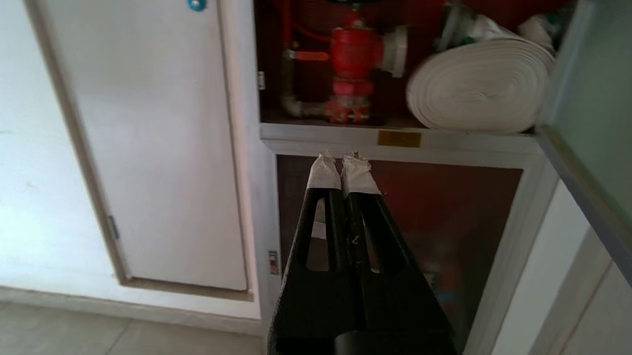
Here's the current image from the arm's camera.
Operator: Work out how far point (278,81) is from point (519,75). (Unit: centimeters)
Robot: 51.1 centimeters
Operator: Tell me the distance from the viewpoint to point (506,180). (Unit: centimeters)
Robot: 75.3 centimeters
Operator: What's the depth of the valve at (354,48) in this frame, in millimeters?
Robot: 711 millimeters
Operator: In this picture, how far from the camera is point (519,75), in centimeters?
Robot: 69.2 centimeters
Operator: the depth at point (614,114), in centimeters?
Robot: 49.8 centimeters
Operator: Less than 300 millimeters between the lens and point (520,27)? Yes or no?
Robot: no
